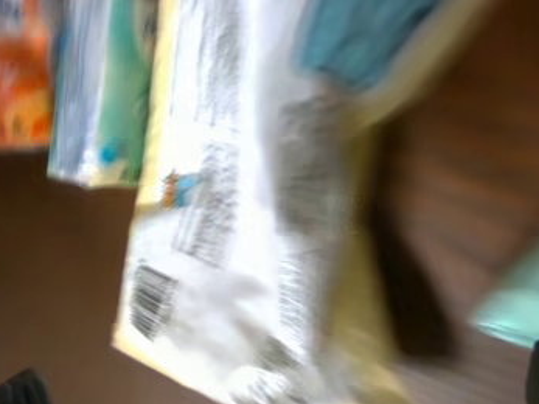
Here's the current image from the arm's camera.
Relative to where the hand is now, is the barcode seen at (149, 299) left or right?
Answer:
left
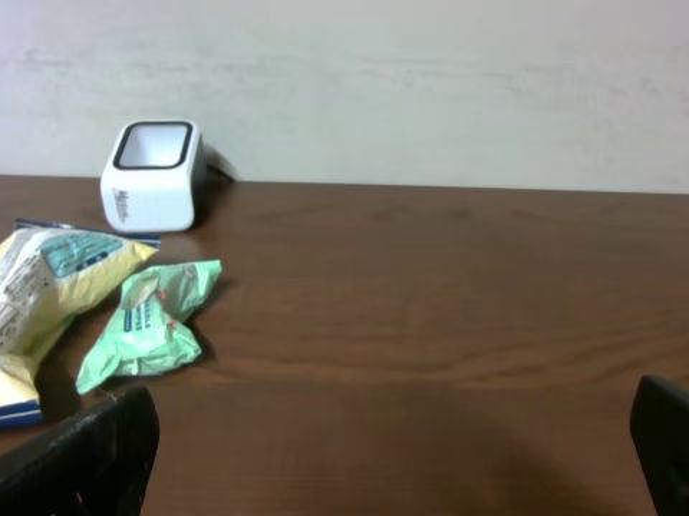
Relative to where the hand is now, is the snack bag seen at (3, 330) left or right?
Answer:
left
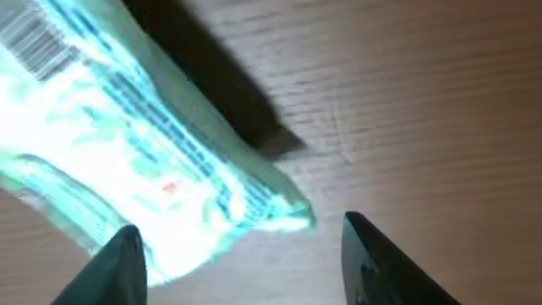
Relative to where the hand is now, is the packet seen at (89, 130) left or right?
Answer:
left
